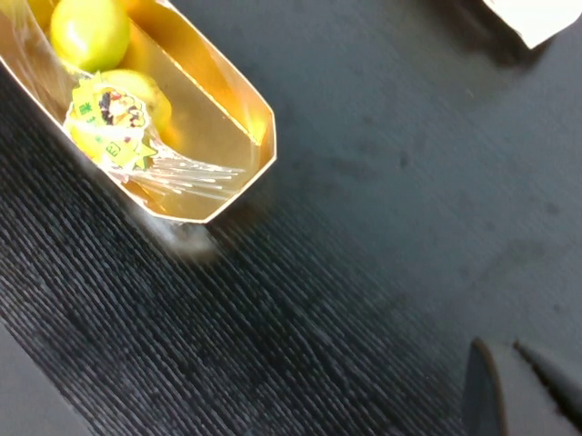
- point (185,261) range from camera: 34.6 cm
- viewer distance to point (433,257): 36.2 cm
- excess range of point (396,43) relative to point (407,308): 5.6 cm
- point (273,241) z-depth: 35.5 cm
